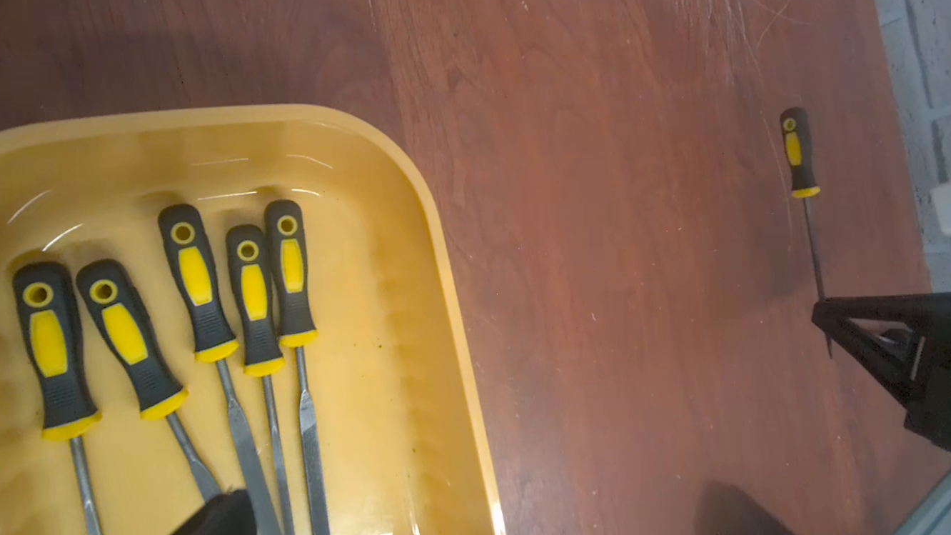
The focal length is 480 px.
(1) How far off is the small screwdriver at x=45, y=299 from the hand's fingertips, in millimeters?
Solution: 187 mm.
